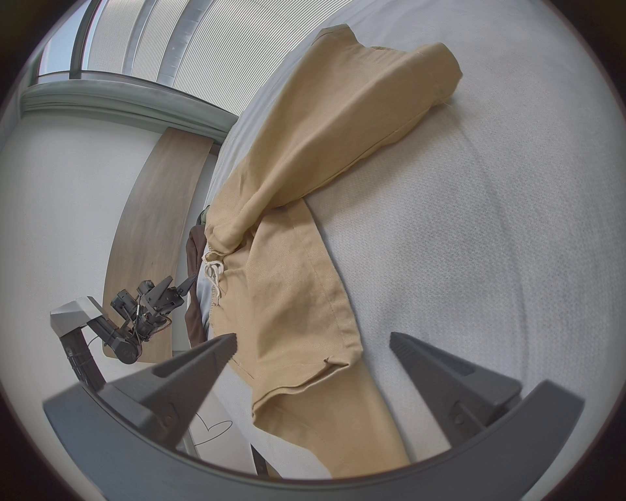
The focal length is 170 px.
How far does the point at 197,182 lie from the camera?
927mm

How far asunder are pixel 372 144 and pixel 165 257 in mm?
1046

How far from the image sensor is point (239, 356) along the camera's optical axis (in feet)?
0.707

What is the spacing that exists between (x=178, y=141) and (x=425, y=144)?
1.470 meters

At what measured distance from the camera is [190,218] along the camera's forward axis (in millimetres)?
887

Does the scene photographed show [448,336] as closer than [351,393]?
Yes

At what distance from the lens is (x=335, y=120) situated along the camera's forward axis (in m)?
0.086

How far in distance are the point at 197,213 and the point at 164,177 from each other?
0.320 meters

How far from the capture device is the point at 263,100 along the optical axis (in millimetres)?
468

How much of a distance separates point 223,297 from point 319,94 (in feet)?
1.161

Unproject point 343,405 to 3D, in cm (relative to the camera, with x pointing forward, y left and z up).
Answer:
(8.6, -2.0, -10.1)

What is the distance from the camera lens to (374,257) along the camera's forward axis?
104 millimetres

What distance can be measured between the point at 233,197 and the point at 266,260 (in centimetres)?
16.4

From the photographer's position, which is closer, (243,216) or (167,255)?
(243,216)

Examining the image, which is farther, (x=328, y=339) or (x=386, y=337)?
(x=328, y=339)

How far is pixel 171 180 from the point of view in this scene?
0.818m

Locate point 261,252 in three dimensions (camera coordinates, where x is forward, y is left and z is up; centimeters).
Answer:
(14.5, 4.4, -0.1)

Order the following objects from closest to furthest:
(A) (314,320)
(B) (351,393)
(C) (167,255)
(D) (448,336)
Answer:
(D) (448,336)
(B) (351,393)
(A) (314,320)
(C) (167,255)

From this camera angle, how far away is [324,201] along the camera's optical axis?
14.5 centimetres

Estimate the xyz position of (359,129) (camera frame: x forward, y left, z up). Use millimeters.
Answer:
(89, -29, 75)

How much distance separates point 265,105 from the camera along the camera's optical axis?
0.404m

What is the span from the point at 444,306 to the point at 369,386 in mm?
64

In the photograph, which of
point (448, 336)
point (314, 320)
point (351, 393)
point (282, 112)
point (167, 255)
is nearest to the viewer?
point (448, 336)
